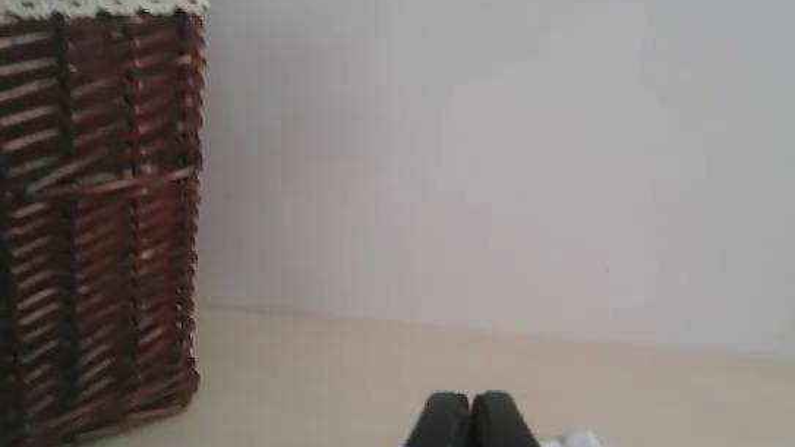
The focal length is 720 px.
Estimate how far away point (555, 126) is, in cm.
59.8
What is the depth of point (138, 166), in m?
0.461
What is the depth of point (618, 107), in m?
0.590
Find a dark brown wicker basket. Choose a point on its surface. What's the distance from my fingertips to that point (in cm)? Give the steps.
Where the fingertips would meet: at (475, 444), depth: about 12.0 cm
Dark brown wicker basket: at (98, 93), depth: about 42.6 cm
Forward = object depth - fingertip depth = 42.6 - 12.0 = 30.6 cm
Right of the fingertips: about -21.6 cm
Down from the fingertips: about -12.1 cm
Distance = sqrt(forward^2 + right^2 + down^2) = sqrt(30.6^2 + (-21.6)^2 + (-12.1)^2) = 39.4 cm
